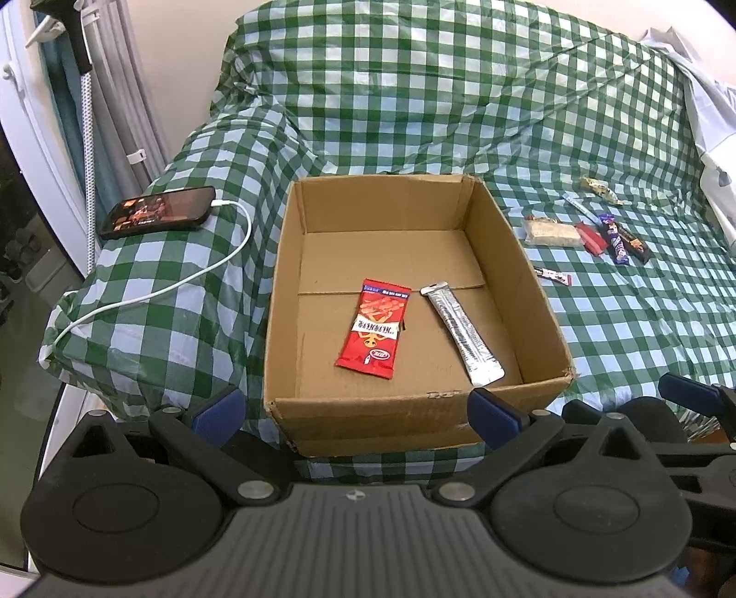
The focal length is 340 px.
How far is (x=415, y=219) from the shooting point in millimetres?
518

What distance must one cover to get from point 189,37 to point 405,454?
108.1 centimetres

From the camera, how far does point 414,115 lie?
0.648 m

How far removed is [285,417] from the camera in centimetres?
26.8

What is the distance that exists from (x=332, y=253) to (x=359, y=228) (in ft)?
0.221

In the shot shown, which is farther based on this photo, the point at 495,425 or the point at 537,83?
the point at 537,83

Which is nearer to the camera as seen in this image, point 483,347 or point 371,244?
point 483,347

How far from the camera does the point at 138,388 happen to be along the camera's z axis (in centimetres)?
26.0

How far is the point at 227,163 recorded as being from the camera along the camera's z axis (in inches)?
18.28

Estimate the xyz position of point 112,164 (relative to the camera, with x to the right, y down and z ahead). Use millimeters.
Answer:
(-614, -357, 638)

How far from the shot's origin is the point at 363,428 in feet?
0.954

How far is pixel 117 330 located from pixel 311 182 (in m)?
0.321

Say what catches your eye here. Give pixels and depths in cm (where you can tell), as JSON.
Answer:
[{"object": "silver stick", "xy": [463, 339], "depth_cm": 38.8}, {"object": "red packet", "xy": [374, 334], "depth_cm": 39.9}, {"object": "white cable", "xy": [152, 295]}, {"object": "cardboard box", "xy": [414, 416], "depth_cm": 27.9}]

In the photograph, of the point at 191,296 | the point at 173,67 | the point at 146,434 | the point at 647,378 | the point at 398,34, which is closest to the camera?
the point at 146,434

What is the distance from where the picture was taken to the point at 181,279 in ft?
1.059

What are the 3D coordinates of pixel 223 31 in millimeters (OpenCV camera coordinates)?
(-359, -734, 633)

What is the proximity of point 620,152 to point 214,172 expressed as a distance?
3.057ft

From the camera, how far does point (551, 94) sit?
0.579 metres
